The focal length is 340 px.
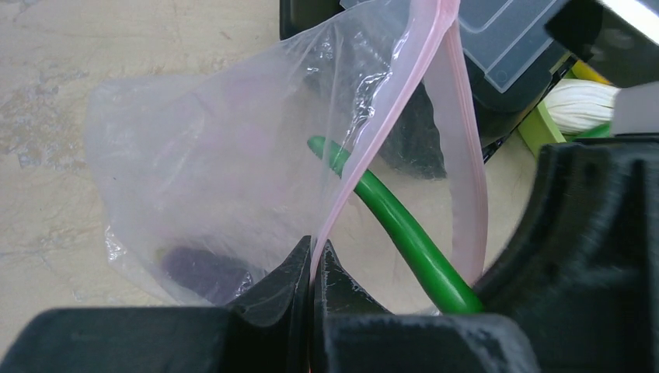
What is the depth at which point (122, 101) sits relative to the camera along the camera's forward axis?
37.6 cm

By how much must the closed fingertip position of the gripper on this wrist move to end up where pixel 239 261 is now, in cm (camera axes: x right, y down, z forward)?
(-9.3, 5.4, 20.9)

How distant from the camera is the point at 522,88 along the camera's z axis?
0.613ft

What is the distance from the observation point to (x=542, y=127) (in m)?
0.332

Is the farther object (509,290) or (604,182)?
(509,290)

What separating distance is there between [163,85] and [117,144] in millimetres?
83

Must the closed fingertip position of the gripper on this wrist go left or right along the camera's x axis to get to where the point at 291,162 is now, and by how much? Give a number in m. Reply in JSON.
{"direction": "left", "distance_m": 0.039}

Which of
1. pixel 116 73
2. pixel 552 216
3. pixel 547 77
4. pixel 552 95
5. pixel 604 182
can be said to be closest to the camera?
pixel 604 182

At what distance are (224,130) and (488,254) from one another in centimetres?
33.3

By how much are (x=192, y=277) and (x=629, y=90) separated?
0.371m

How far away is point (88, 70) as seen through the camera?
377mm

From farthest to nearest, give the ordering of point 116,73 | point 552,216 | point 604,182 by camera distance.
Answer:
point 116,73
point 552,216
point 604,182

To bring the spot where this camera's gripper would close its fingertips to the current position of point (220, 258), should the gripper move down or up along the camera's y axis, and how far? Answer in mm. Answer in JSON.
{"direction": "down", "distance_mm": 51}

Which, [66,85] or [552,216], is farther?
[66,85]

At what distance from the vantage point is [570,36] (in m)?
0.125

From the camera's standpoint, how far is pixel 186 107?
0.377 metres

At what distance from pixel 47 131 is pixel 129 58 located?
0.121 m

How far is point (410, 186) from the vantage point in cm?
38.7

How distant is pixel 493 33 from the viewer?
0.612 ft

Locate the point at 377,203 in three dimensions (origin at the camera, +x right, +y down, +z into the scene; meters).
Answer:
(0.017, 0.006, 0.131)

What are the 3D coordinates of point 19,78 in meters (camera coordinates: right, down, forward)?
(-0.352, -0.123, 0.372)

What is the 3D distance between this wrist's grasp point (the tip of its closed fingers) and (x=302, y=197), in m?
0.222

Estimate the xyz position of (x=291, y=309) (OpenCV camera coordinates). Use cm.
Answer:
(-0.9, 2.7, 7.4)

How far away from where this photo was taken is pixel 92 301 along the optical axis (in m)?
0.354

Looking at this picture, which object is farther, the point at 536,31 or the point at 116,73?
the point at 116,73

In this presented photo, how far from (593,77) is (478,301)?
38.7cm

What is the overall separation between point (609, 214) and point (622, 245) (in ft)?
0.035
